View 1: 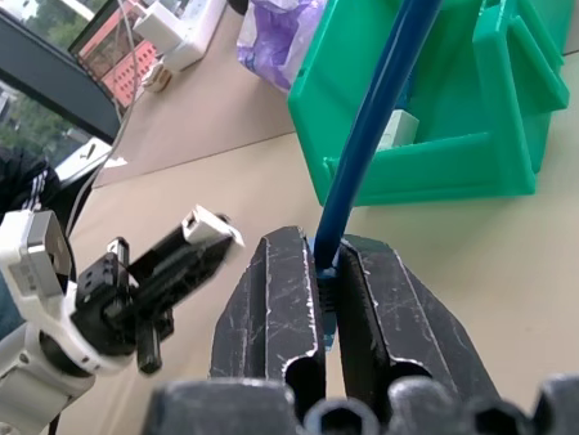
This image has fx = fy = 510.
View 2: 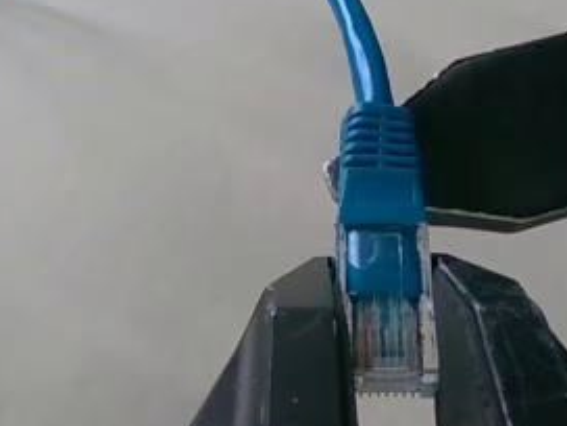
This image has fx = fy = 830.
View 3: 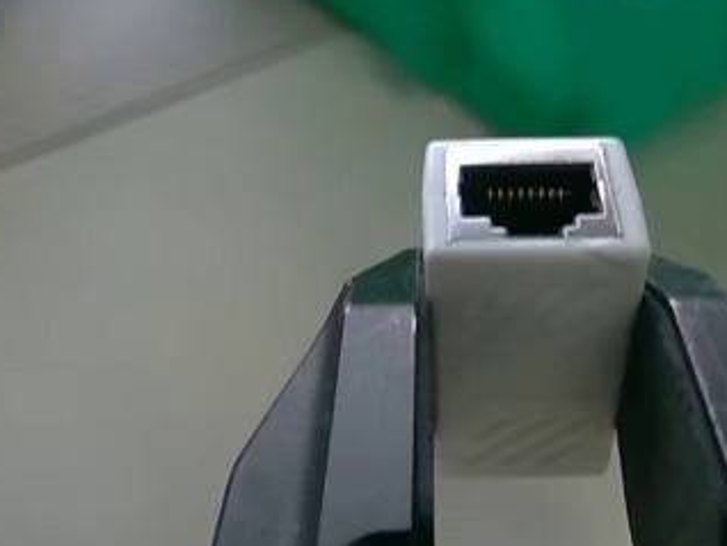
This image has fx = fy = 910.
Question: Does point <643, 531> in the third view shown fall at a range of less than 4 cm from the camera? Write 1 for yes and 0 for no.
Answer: 0

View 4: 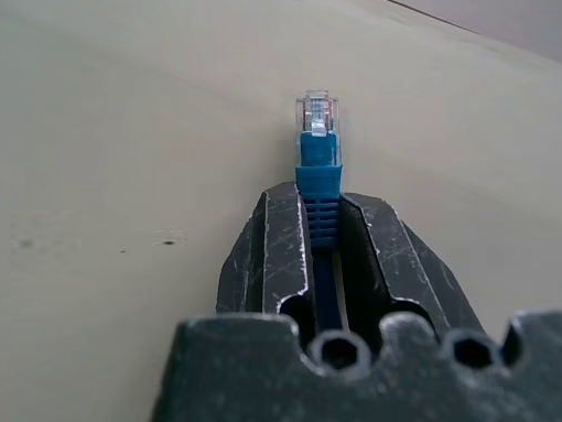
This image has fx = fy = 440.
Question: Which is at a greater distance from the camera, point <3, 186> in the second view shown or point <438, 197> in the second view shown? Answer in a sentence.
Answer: Point <3, 186> in the second view shown is the farther one.

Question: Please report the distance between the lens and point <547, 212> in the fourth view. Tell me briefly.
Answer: Depth: 11.3 cm.

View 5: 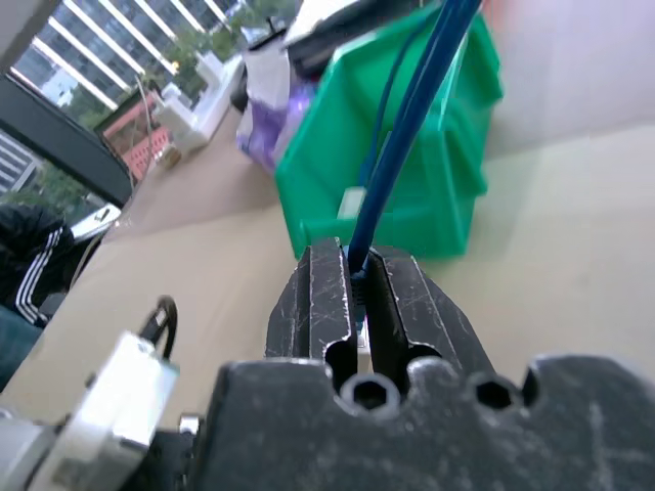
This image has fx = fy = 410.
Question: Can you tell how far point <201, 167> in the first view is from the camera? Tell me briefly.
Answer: The depth is 47.9 cm.

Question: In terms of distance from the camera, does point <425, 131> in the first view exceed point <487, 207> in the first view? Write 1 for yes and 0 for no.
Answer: 1

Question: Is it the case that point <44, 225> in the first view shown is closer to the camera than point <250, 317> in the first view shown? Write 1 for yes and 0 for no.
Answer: 0

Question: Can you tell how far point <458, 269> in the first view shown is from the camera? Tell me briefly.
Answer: It's about 24.4 cm away.

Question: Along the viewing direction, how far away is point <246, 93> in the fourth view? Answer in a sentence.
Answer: The camera is 12.1 cm from point <246, 93> in the fourth view.

